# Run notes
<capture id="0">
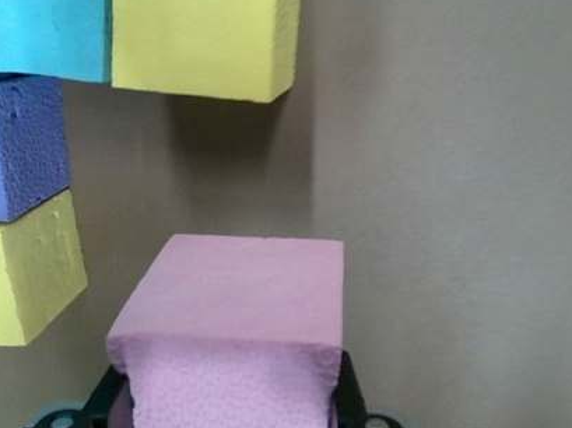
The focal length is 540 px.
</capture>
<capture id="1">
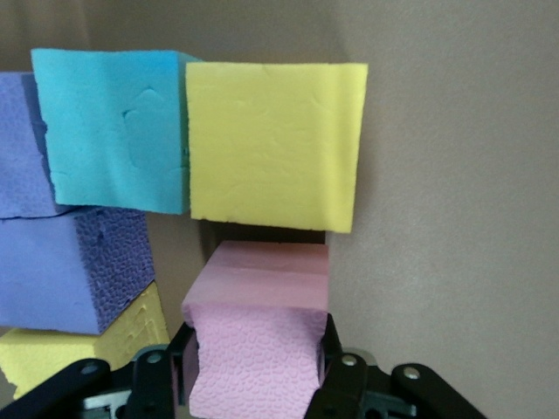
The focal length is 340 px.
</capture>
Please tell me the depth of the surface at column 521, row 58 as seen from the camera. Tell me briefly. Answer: About 152 mm from the camera.
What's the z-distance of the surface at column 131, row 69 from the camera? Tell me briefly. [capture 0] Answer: It's about 204 mm away.
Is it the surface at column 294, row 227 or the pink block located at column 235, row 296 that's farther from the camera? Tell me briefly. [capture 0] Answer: The surface at column 294, row 227 is more distant.
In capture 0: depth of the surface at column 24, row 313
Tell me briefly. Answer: 251 mm or so.
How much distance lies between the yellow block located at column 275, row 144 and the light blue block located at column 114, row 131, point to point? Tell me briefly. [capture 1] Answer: ~63 mm
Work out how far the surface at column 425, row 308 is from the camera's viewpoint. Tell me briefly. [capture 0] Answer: Depth: 284 mm.
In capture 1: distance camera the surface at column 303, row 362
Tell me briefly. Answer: Its depth is about 131 mm.
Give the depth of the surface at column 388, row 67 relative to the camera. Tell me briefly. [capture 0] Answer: 247 mm from the camera.
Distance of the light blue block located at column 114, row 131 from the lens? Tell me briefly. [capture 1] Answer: Roughly 129 mm from the viewpoint.
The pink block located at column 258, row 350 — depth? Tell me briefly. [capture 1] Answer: 132 mm, roughly.
